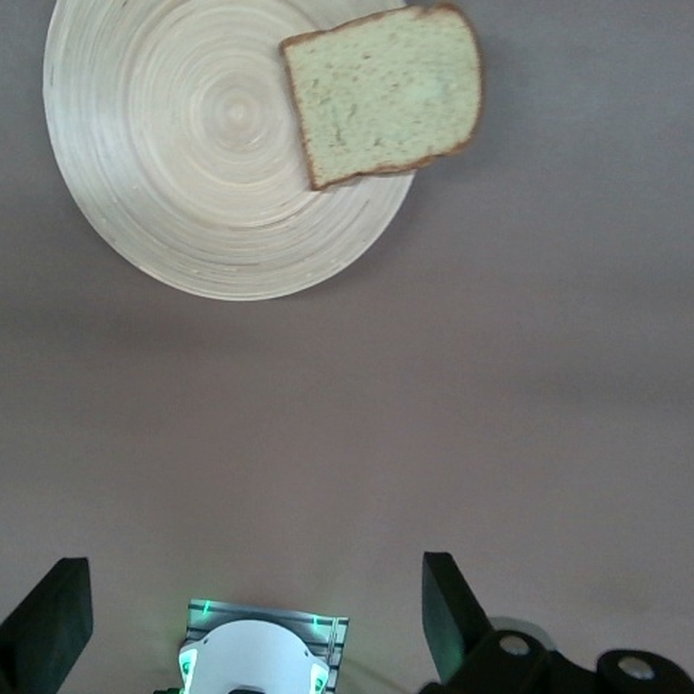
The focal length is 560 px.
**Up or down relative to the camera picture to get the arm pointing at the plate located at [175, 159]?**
Up.

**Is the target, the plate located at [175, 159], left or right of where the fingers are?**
Left.

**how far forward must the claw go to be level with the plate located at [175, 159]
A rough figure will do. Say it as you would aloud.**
Thirty-four centimetres.

